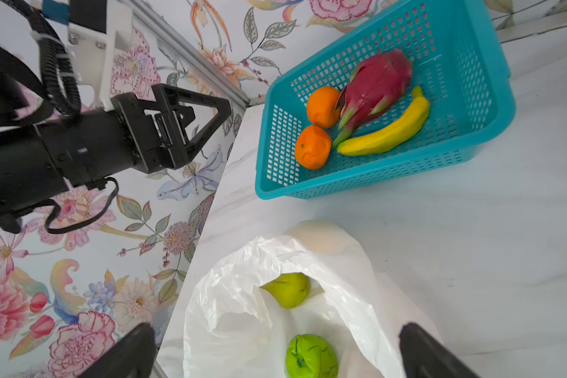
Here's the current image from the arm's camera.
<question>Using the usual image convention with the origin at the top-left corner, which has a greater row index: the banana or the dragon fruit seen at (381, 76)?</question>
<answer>the banana</answer>
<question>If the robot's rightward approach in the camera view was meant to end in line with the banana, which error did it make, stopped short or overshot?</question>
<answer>stopped short</answer>
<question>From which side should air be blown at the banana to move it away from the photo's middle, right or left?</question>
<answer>left</answer>
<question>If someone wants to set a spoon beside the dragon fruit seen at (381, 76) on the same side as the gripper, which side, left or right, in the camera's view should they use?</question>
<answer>left</answer>
